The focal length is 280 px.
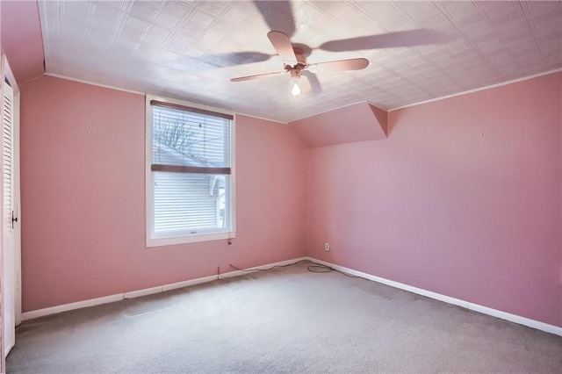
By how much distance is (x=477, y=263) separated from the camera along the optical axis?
3.06 m

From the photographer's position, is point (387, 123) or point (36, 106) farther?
point (387, 123)

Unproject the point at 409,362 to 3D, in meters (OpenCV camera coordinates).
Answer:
(0.97, 1.32, 2.13)

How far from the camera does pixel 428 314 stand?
2.92 m

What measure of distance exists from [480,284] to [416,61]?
2.41 metres

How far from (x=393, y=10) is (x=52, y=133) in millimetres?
3237

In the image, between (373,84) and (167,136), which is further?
(167,136)

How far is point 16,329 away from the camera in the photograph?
8.23 feet

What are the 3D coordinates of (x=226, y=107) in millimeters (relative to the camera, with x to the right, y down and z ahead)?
(-750, -1103, 3914)

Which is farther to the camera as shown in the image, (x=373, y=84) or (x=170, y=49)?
(x=373, y=84)

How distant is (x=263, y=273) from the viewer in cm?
424

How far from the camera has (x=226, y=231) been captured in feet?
13.4

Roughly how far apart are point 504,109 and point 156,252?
417 cm

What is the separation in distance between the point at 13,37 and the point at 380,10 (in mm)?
2456

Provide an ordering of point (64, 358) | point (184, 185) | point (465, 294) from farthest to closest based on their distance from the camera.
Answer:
point (184, 185) → point (465, 294) → point (64, 358)

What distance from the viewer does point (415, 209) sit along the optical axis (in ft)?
11.8

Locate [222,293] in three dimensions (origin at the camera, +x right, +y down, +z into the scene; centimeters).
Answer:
(-71, 130, 342)

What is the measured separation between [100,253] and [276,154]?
109 inches

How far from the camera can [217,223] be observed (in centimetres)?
407

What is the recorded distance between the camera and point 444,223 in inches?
131

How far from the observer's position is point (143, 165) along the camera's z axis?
337 centimetres

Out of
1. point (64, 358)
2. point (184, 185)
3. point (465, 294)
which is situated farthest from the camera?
point (184, 185)

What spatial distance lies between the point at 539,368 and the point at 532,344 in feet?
1.23
